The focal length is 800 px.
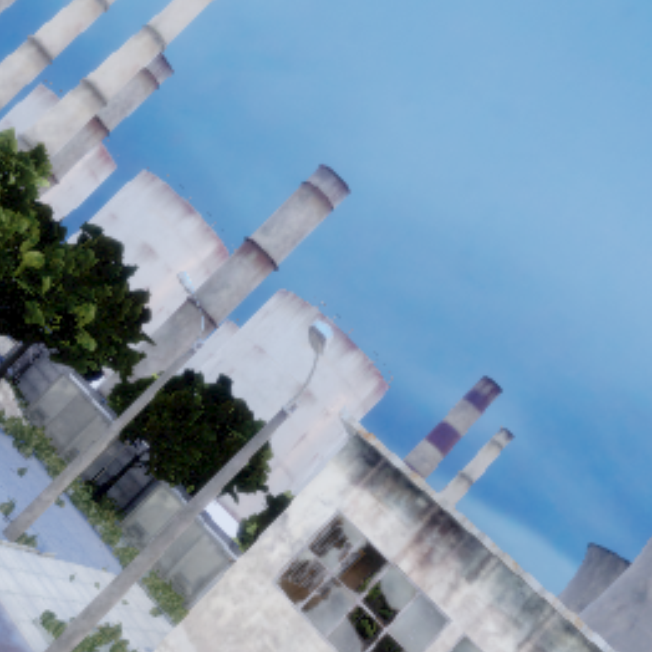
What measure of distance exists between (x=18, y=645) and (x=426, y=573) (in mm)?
18472

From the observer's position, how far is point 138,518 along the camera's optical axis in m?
42.4

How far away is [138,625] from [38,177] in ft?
57.2

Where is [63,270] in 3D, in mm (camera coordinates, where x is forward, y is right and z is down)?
(32643, -11376, -2438)

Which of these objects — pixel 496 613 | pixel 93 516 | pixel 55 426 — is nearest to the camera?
pixel 496 613

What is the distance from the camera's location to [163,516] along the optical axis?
42.3 metres

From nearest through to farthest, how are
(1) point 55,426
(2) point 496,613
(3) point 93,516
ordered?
(2) point 496,613, (3) point 93,516, (1) point 55,426

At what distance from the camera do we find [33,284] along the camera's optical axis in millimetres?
31070

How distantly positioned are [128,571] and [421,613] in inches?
932

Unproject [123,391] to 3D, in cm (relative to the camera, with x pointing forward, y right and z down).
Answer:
(4228, -1117, 345)

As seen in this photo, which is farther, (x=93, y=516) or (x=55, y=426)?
(x=55, y=426)

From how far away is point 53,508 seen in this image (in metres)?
33.5

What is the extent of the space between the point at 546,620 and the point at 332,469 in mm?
6089

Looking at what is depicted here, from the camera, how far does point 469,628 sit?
70.5 feet

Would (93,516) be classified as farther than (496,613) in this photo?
Yes

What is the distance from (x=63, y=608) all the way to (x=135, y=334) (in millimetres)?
15548

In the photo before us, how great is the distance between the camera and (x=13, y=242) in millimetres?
31035

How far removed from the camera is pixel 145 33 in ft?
181

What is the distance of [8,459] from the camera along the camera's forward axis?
33445mm

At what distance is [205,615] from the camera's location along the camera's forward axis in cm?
2198

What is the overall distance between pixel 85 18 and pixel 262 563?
49268mm

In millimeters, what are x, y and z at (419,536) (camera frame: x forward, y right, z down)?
(22280, 2126, 5301)
